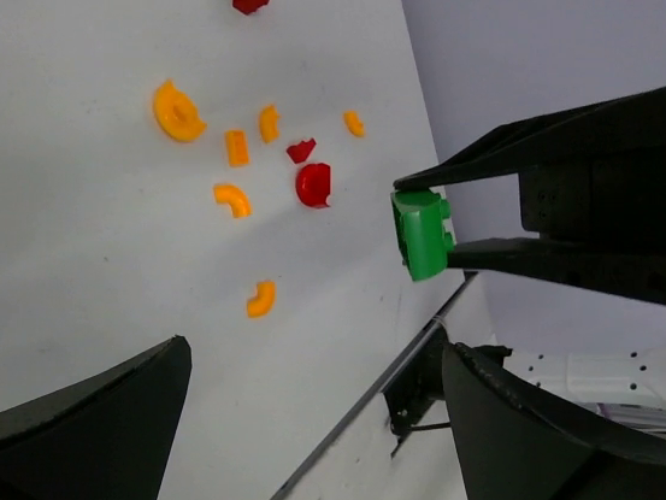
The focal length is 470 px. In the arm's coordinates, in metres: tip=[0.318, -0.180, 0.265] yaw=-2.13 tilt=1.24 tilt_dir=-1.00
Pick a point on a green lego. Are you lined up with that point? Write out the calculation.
Green lego: pixel (422, 211)
Where the gripper would land if it went straight down: (27, 349)
Offset right in the image ~ 0.062 m
Offset up in the image ~ 0.059 m
Image right, in the arm's axes = (cos(yaw), sin(yaw)) = (cos(-2.13), sin(-2.13)) = (-0.531, -0.848)
Image up, in the arm's axes = (-sin(yaw), cos(yaw)) = (0.848, -0.531)
Move = offset right * image right + offset up * image up = 0.062 * (-0.531, -0.848) + 0.059 * (0.848, -0.531) = (0.017, -0.084) m
Goal = tip + move = (0.318, -0.180) + (0.017, -0.084) = (0.335, -0.264) m
Length of the move = sqrt(0.017**2 + (-0.084)**2) = 0.086 m
Lined up (within 0.02 m)? 0.086 >= 0.02, so no
